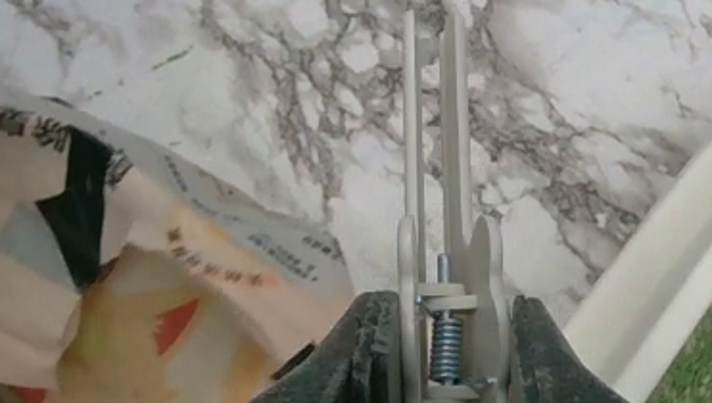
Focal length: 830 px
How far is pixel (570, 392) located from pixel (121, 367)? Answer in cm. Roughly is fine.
Approximately 26 centimetres

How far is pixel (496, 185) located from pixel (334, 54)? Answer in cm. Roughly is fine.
Approximately 13 centimetres

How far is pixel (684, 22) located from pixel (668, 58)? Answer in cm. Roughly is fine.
Approximately 3 centimetres

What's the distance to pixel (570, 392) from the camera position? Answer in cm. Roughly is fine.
Approximately 9 centimetres

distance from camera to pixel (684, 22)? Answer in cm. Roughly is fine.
Approximately 48 centimetres

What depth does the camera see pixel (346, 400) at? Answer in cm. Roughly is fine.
Approximately 10 centimetres

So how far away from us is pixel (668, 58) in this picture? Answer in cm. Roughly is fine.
Approximately 47 centimetres

